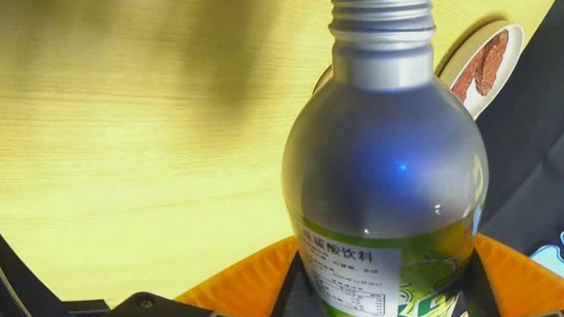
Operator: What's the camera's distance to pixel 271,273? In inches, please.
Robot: 4.9 in.
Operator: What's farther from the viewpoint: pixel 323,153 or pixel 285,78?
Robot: Pixel 285,78.
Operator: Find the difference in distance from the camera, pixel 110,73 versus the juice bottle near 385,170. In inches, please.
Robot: 4.8 in.
